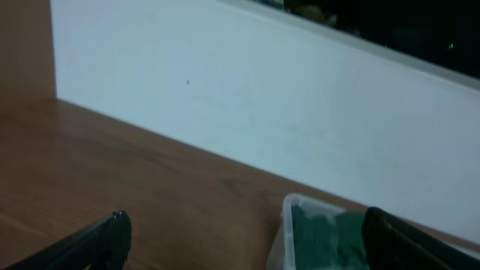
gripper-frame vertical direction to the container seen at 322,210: Down.
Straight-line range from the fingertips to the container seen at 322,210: 31.5 cm.
